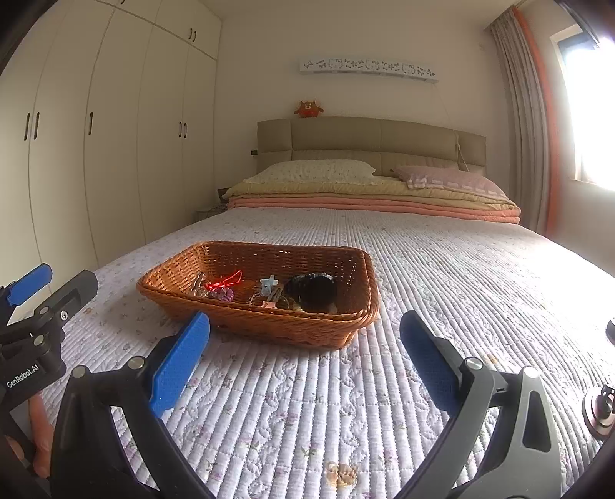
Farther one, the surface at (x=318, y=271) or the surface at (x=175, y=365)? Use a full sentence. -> Between the surface at (x=318, y=271) and the surface at (x=175, y=365), the more distant from the lens is the surface at (x=318, y=271).
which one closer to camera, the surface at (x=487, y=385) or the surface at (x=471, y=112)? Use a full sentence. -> In this photo, of the surface at (x=487, y=385) and the surface at (x=471, y=112), the one closer to the camera is the surface at (x=487, y=385).
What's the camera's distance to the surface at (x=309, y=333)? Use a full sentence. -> In this image, the depth of the surface at (x=309, y=333) is roughly 0.214 m.
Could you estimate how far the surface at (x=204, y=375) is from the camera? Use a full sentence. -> The distance from the camera to the surface at (x=204, y=375) is 0.193 m.
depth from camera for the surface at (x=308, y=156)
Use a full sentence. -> Measured from the camera, the surface at (x=308, y=156) is 1.654 m away.
